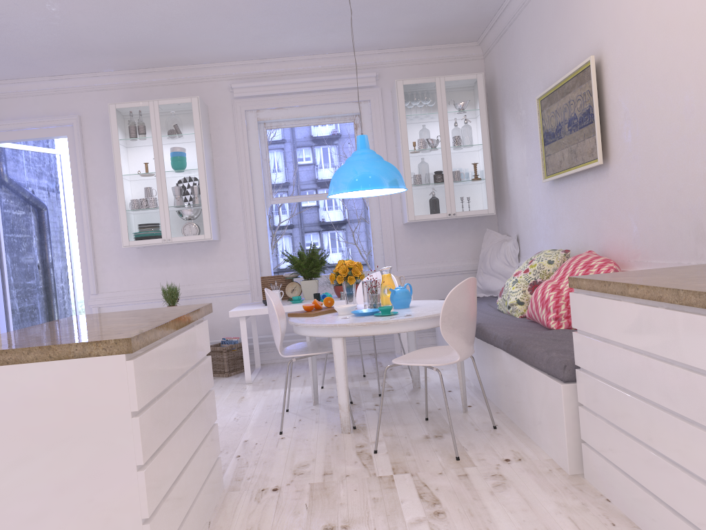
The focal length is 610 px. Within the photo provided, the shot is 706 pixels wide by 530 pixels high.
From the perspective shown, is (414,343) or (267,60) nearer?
(414,343)

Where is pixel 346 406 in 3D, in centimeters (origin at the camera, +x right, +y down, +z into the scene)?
(-4, 80, 345)

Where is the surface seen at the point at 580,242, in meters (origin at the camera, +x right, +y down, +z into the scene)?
(1.52, -0.15, 4.10)

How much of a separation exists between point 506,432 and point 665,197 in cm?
143

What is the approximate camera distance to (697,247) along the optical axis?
279 cm

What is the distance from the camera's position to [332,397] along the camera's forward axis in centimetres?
433

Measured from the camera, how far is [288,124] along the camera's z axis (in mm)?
6109

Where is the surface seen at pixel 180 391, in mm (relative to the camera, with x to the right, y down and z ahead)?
(-624, 457, 2210)

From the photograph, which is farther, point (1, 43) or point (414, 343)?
point (1, 43)

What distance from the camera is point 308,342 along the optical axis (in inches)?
159

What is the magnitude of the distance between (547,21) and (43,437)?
4.08 metres

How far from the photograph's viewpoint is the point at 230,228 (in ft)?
19.6

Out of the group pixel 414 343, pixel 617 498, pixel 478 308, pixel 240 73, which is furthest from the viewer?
pixel 240 73

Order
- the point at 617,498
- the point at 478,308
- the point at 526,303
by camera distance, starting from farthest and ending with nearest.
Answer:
the point at 478,308 > the point at 526,303 > the point at 617,498

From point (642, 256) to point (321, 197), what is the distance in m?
3.46

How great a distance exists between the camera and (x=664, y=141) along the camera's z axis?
9.75 ft

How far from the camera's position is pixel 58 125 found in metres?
5.90

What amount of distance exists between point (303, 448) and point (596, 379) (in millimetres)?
1610

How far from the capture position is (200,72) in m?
5.92

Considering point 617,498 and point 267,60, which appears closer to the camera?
point 617,498

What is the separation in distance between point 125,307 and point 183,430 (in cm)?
410

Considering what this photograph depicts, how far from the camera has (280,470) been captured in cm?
296

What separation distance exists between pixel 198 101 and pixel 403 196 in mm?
2070
